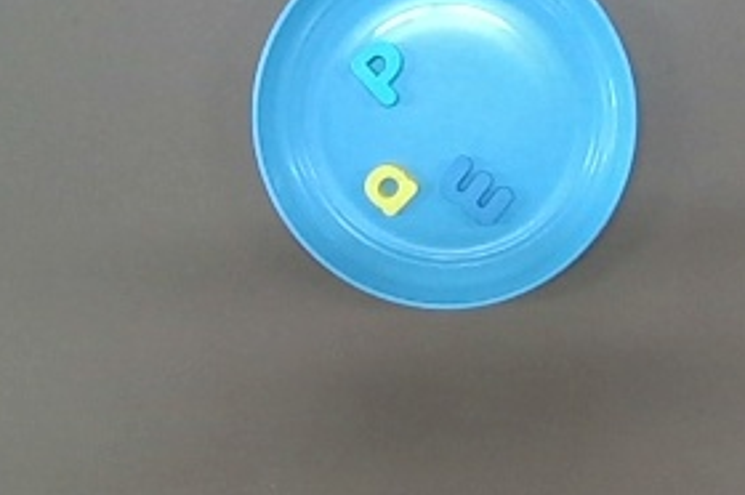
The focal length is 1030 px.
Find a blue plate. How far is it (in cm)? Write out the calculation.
Position in the image: (443, 107)
Edge pixels: (254, 117), (634, 117)
Size in pixels = 634 - 254 = 380 px
True size ≈ 19.6 cm
Depth = focal length × true size / size in pixels = 1030 × 19.6 / 380 = 53.1 cm
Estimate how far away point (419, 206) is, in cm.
55.5
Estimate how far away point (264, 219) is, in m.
0.57
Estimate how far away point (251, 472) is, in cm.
59.5
